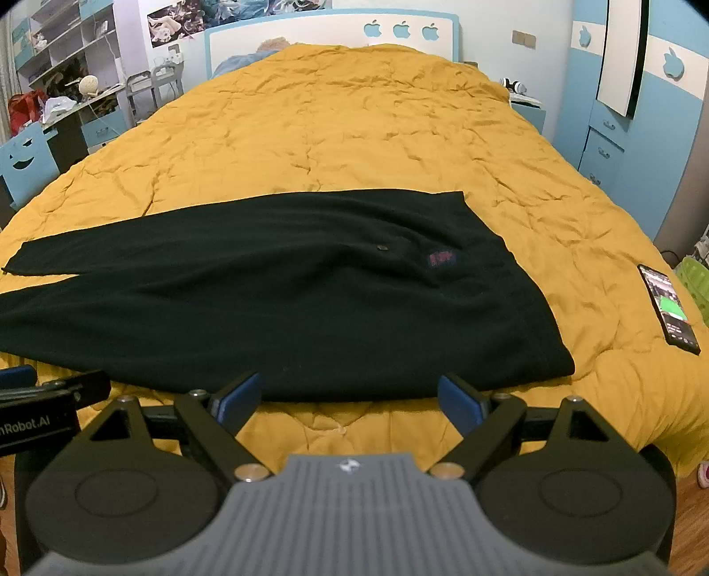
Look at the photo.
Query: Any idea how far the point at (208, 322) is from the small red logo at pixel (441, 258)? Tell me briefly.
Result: 10.0 inches or so.
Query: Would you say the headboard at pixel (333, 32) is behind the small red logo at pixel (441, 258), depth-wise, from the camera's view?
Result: yes
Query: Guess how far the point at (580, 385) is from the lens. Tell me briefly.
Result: Depth: 9.3 inches.
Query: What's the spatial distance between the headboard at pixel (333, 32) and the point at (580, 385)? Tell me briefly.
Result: ~83.7 inches
